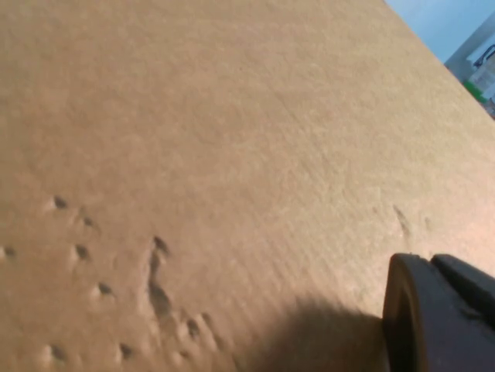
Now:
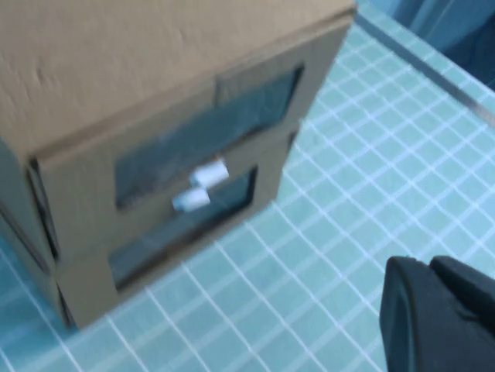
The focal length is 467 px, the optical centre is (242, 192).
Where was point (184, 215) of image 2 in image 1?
out of view
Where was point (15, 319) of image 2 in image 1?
out of view
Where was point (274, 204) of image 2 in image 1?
out of view
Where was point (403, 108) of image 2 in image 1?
hidden
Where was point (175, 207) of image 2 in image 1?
out of view
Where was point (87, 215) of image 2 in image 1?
out of view
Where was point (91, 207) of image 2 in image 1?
out of view
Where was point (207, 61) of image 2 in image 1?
hidden
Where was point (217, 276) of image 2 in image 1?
out of view
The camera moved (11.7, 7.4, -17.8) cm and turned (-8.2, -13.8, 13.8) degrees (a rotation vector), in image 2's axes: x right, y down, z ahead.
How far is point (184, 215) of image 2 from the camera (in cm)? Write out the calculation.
Same point in image 1: out of view, so can't triangulate
Depth: about 44.0 cm
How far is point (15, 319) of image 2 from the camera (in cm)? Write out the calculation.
Same point in image 1: out of view, so can't triangulate
Depth: about 45.2 cm
